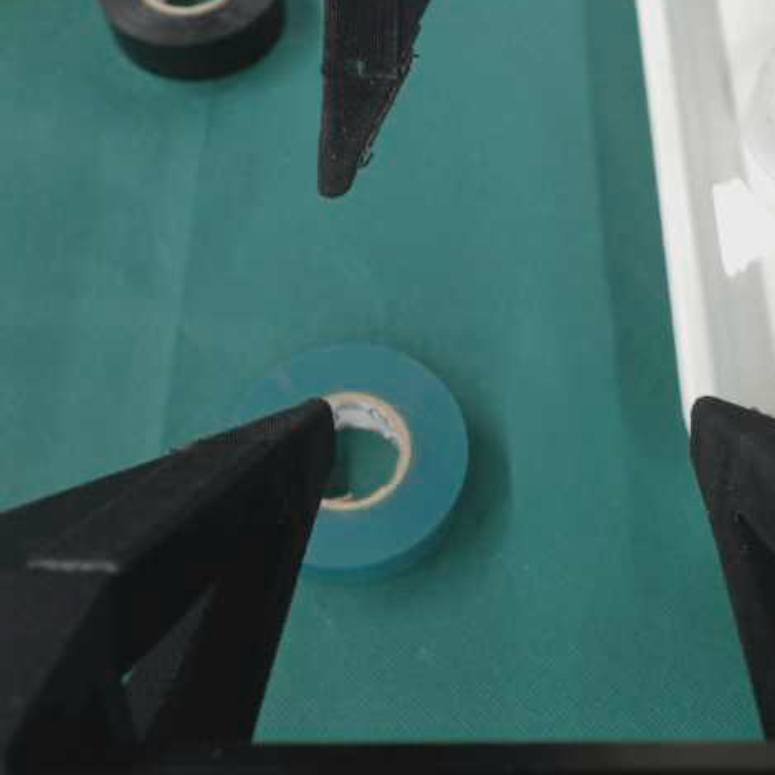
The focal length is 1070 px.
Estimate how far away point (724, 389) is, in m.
0.321
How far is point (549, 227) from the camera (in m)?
0.364
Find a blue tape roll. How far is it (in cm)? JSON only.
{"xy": [369, 542], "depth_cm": 29.7}
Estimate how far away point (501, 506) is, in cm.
32.0
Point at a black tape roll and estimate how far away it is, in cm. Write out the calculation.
Location: (204, 40)
Endpoints: (113, 30), (281, 30)
Size in pixels = 281 − 113 = 168 px
True size ≈ 5.7 cm
Depth = focal length × true size ÷ size in pixels = 1070 × 5.7 ÷ 168 = 36.3 cm
